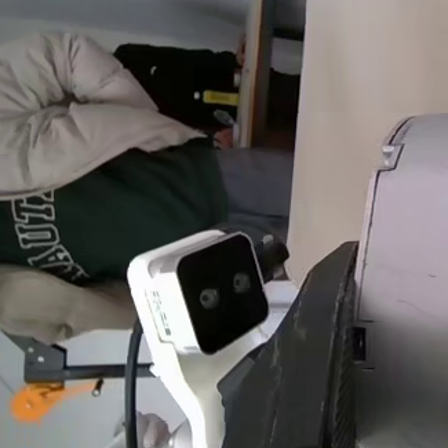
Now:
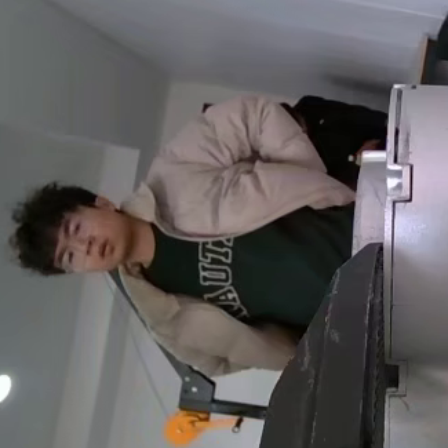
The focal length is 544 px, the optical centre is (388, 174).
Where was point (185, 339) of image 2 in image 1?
[11, 311]
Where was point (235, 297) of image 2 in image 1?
[66, 256]
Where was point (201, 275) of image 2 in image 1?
[20, 237]
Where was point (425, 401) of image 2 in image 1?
moved
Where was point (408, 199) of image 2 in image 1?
moved
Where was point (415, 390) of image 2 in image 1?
moved
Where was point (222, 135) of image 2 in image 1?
[22, 76]
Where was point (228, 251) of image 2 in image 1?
[49, 207]
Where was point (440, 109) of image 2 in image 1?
moved
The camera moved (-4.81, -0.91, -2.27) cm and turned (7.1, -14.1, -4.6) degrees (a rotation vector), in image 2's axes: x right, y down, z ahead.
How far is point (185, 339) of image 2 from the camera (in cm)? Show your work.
Match in image 1: (11, 311)
Lens distortion: too large to triangulate
Estimated depth ≈ 129.1 cm
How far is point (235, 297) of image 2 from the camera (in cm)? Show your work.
Match in image 1: (66, 256)
Lens distortion: too large to triangulate
Estimated depth ≈ 125.0 cm
